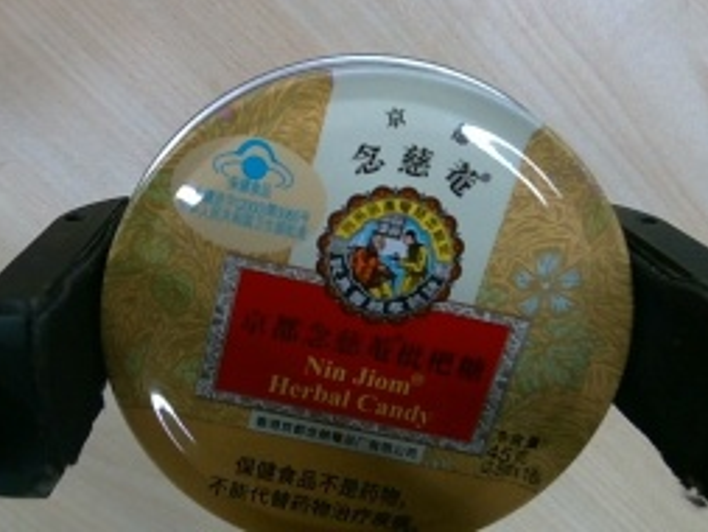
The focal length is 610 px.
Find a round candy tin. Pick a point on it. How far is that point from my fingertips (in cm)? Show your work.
Where the fingertips would meet: pixel (343, 230), depth ~ 11.2 cm
Round candy tin: pixel (367, 281), depth ~ 6.7 cm
Forward = object depth - fingertip depth = 6.7 - 11.2 = -4.5 cm
Right of the fingertips ~ -0.1 cm
Down from the fingertips ~ 0.3 cm
Distance = sqrt(forward**2 + right**2 + down**2) = sqrt((-4.5)**2 + (-0.1)**2 + 0.3**2) = 4.5 cm
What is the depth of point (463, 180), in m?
0.06
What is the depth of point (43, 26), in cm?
16.3
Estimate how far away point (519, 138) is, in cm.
6.4
